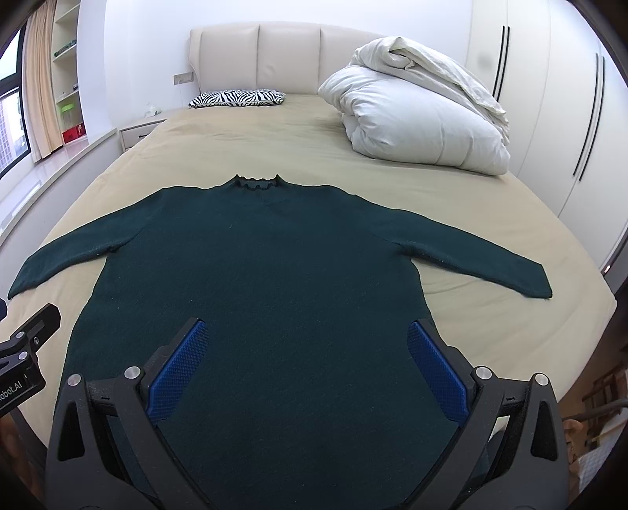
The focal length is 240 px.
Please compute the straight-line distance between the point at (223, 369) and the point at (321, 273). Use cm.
about 17.3 centimeters
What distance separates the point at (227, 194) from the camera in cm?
about 43.8 centimeters
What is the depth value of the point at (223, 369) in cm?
about 22.2 centimeters
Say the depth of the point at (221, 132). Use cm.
about 76.9 centimeters
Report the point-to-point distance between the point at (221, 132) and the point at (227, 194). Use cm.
about 49.2 centimeters
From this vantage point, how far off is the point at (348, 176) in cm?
about 54.2 centimeters
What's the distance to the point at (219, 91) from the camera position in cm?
about 120.3 centimeters
